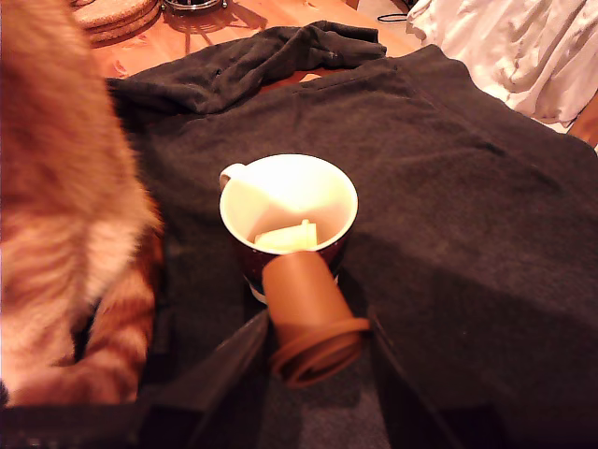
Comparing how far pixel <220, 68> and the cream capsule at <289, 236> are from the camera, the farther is pixel <220, 68>.
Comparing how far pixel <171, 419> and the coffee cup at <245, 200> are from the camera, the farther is the coffee cup at <245, 200>.
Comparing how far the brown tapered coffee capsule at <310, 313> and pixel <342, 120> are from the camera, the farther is pixel <342, 120>.
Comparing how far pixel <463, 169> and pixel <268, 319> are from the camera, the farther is pixel <463, 169>.
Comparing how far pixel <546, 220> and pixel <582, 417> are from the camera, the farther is pixel <546, 220>.
